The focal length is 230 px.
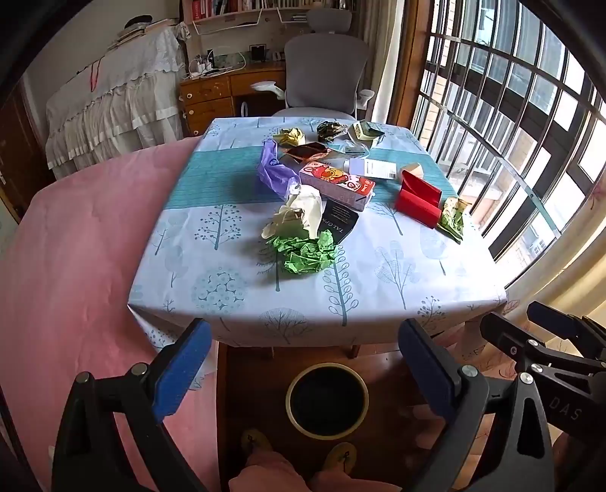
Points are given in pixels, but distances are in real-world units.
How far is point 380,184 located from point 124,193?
856mm

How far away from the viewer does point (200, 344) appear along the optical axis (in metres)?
0.098

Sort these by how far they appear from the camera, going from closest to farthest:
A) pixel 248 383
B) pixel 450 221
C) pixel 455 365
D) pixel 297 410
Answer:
pixel 455 365, pixel 450 221, pixel 297 410, pixel 248 383

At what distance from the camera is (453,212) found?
1.327ft

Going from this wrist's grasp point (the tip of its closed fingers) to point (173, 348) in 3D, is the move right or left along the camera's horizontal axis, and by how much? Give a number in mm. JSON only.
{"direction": "left", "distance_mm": 53}

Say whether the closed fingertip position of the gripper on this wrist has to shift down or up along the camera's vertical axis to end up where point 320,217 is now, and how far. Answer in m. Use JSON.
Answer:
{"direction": "up", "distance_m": 0.094}

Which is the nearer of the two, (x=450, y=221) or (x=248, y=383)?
(x=450, y=221)

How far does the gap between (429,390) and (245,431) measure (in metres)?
0.879

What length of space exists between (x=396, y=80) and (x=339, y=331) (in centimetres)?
134.4

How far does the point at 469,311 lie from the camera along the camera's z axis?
30.4 cm

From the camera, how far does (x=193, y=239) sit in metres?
0.366

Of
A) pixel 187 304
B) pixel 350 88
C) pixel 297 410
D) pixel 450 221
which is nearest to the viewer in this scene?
pixel 187 304

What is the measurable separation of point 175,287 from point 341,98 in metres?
1.279

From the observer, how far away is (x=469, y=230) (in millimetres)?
391

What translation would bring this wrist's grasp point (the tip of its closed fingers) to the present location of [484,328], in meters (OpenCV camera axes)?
(0.121, 0.013, -0.017)

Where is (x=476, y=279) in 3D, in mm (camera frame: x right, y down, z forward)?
(305, 40, 324)

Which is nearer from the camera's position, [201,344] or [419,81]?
[201,344]

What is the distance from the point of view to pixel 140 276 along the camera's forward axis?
1.053 feet

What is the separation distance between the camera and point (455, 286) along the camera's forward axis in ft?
1.040

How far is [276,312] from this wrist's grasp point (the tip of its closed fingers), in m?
0.175

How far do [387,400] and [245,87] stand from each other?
1.811 metres

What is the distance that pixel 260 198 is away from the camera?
425 mm

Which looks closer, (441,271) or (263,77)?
(441,271)

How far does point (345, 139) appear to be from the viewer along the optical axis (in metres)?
0.580

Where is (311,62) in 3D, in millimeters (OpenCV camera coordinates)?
(50, -1087, 969)

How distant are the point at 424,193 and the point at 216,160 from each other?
47.9 centimetres

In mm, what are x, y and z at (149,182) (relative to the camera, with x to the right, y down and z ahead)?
(-555, -269, 686)
